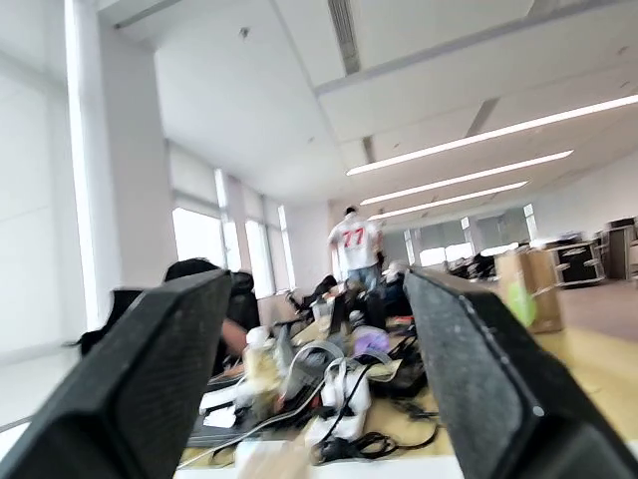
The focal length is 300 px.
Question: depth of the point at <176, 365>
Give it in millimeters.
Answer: 70

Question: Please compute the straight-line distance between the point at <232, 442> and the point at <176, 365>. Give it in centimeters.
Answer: 62.4

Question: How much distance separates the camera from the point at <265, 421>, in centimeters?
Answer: 60.8

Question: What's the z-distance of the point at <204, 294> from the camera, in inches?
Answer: 3.2

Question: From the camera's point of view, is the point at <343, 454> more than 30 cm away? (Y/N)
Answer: Y

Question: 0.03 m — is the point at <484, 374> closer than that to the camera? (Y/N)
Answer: N

